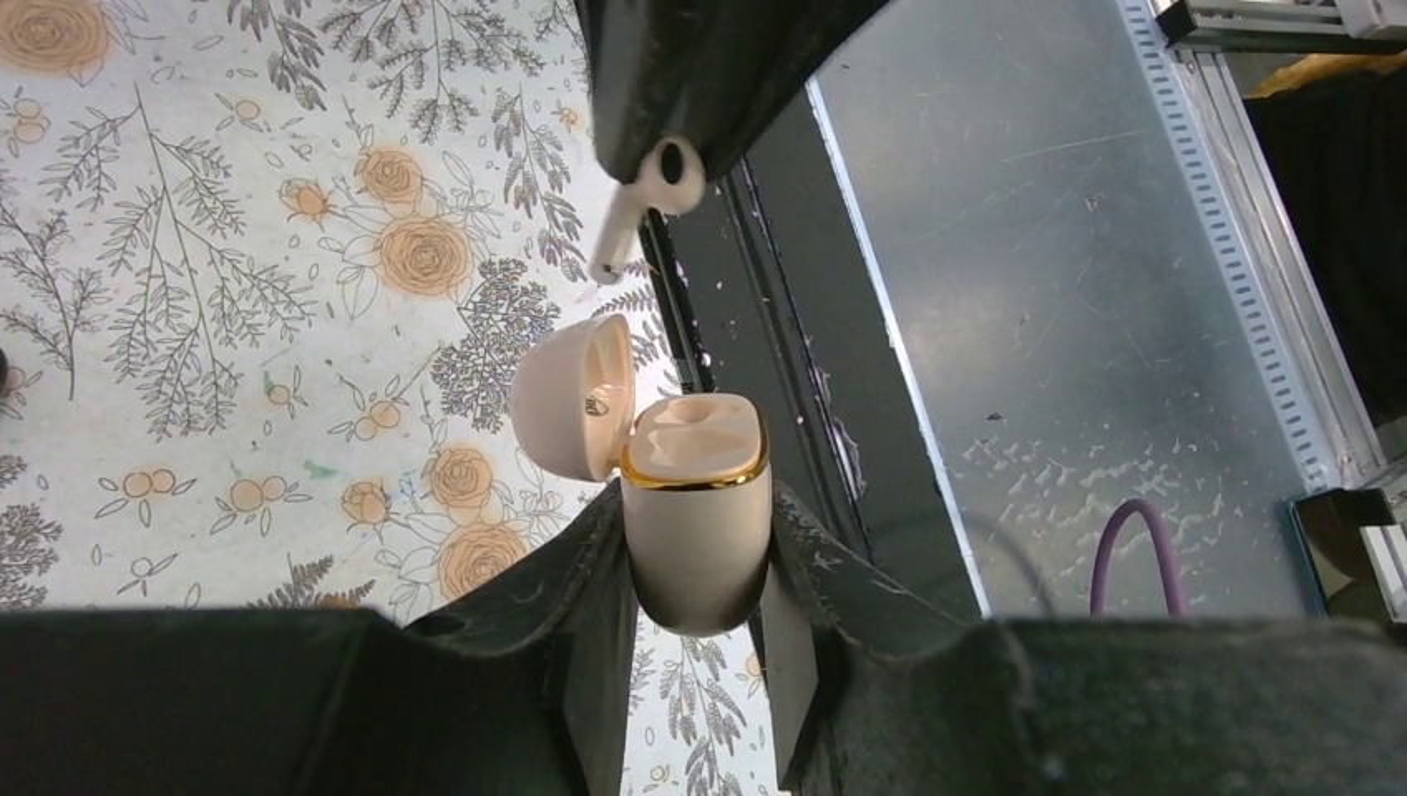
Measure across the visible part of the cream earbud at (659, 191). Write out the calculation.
True size ≈ 2.9 cm
Edge pixels: (591, 260), (697, 154)
Apparent size = sqrt((697 - 591)^2 + (260 - 154)^2) = 150 px
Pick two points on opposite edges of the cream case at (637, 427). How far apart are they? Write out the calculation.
True size ≈ 4.9 cm
Edge pixels: (563, 329), (760, 590)
Apparent size = sqrt((760 - 563)^2 + (590 - 329)^2) = 327 px
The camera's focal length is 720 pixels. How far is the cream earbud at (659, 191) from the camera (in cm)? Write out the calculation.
Distance = focal length * true size / apparent size = 720 * 2.9 / 150 = 13.9 cm
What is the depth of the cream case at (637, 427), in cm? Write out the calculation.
Distance = focal length * true size / apparent size = 720 * 4.9 / 327 = 10.8 cm
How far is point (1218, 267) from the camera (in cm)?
56.6
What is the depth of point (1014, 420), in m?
0.445
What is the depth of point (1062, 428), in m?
0.460
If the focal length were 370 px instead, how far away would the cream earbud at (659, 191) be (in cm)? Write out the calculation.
Distance = focal length * true size / apparent size = 370 * 2.9 / 150 = 7.2 cm
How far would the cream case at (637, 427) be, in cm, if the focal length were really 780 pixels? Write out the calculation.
Distance = focal length * true size / apparent size = 780 * 4.9 / 327 = 11.7 cm
